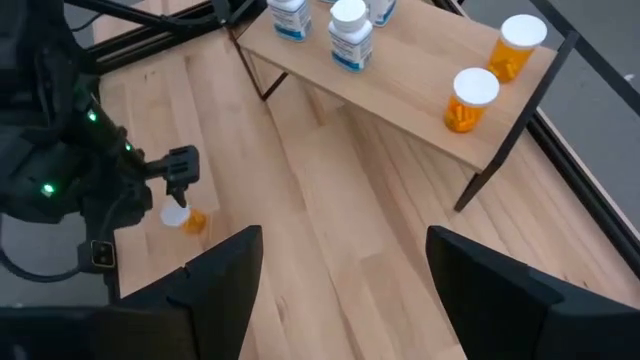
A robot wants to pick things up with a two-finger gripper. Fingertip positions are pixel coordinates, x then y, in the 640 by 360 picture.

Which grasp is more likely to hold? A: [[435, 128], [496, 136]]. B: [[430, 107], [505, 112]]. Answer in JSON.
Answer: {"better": "B", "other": "slips"}

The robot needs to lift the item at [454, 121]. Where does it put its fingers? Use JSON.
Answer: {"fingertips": [[439, 93], [498, 113]]}

